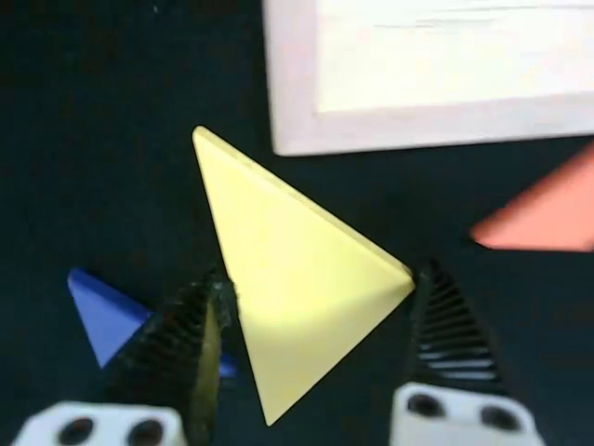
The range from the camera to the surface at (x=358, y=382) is 6.5 in.
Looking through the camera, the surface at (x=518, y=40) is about 4.4 in away.
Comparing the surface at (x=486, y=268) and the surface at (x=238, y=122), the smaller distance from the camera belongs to the surface at (x=238, y=122).
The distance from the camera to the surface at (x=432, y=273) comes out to 4.6 in.
